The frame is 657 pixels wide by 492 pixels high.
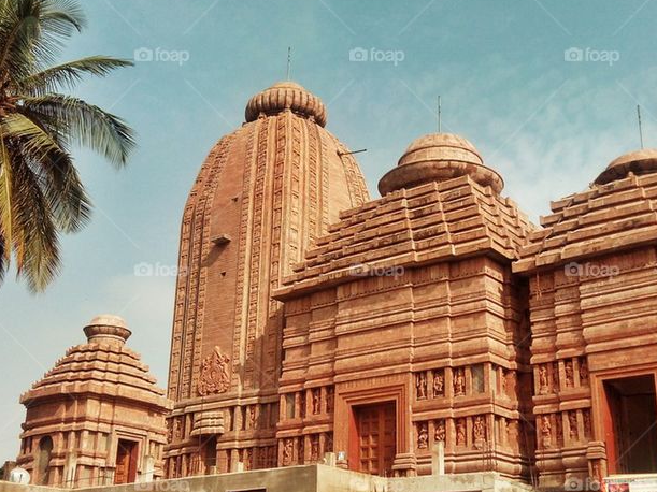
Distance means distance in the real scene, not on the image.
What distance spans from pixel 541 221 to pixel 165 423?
16878 mm

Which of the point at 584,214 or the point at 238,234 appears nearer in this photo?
the point at 584,214

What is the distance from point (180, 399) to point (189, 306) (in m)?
3.13

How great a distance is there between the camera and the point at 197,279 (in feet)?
101

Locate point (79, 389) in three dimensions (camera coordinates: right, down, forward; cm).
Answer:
(-859, 495, 3159)

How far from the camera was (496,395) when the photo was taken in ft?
70.1

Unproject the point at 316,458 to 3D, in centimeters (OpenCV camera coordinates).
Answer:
(-30, 545, 2332)

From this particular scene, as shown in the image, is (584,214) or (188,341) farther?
(188,341)

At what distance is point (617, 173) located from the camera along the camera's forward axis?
2444 cm

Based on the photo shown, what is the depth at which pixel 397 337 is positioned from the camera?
907 inches

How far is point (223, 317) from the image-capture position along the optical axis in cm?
2925

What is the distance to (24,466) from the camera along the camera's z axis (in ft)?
107

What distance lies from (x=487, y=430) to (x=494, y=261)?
4.47 meters

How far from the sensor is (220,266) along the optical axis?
3012 centimetres

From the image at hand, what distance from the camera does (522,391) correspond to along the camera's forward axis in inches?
876

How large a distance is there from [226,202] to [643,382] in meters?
15.8

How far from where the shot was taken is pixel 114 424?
32.4 m

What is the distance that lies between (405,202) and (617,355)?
789 centimetres

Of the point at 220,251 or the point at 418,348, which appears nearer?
the point at 418,348

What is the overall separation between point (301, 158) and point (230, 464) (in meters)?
10.7

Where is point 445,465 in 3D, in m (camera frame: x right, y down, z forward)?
(2.73, 5.12, 21.07)
